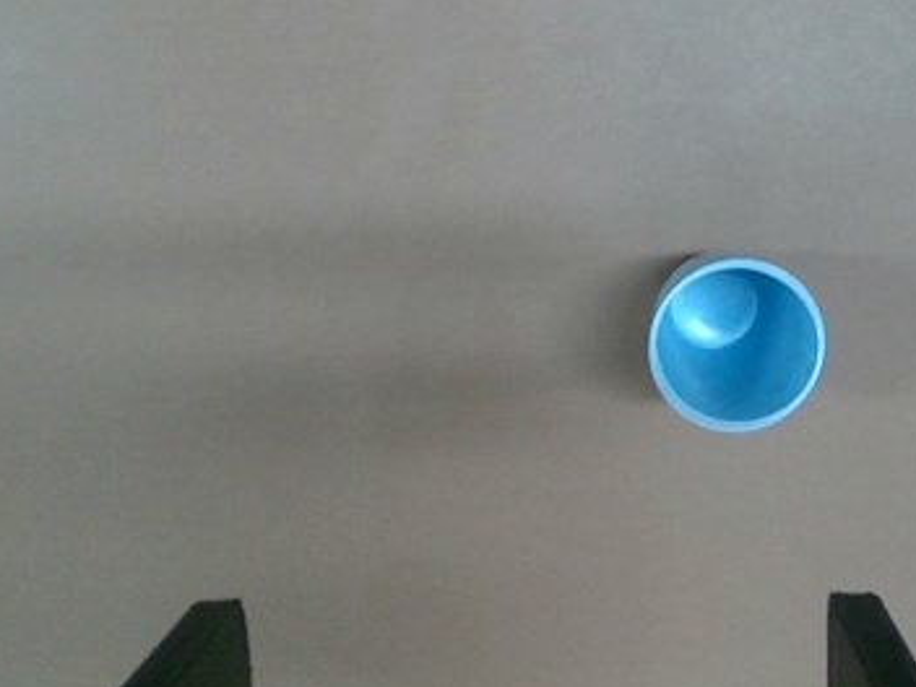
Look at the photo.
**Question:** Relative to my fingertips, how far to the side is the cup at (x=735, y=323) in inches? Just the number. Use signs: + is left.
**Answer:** -3

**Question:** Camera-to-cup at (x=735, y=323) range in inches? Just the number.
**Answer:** 22

